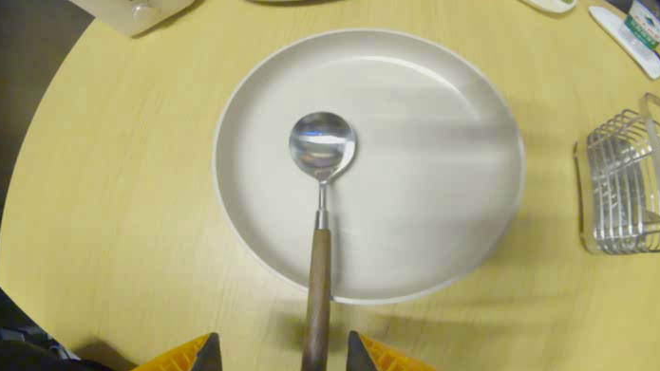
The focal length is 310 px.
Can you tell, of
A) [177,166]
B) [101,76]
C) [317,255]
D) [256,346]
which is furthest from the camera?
[101,76]

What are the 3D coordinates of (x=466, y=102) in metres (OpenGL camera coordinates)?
(0.109, 0.078, -0.223)

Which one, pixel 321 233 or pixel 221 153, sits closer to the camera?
pixel 321 233

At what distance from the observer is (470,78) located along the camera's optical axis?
0.697 feet

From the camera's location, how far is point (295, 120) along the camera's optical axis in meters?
0.249

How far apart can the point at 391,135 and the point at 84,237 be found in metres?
0.346

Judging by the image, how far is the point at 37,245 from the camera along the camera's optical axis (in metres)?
0.290

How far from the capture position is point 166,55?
0.323 m

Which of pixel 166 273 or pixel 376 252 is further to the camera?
pixel 166 273

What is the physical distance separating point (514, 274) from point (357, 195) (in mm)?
135

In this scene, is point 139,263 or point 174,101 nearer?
point 139,263

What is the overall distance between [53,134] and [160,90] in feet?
0.808

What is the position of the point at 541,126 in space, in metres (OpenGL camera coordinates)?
(0.187, 0.066, -0.224)

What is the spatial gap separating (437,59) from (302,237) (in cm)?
19.5

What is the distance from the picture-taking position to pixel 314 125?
23.1 centimetres

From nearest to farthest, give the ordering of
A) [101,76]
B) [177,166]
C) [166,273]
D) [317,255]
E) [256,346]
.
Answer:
[317,255] → [256,346] → [166,273] → [177,166] → [101,76]

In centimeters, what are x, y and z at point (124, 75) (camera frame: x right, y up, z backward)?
(-26.7, 18.5, -33.2)

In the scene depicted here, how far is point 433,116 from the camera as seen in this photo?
23.1 centimetres

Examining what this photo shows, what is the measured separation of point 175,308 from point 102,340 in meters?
0.123

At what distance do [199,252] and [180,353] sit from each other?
5.63 inches

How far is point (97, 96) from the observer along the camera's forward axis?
0.337 meters

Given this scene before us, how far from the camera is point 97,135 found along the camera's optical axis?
0.312m

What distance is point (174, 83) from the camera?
0.304 meters
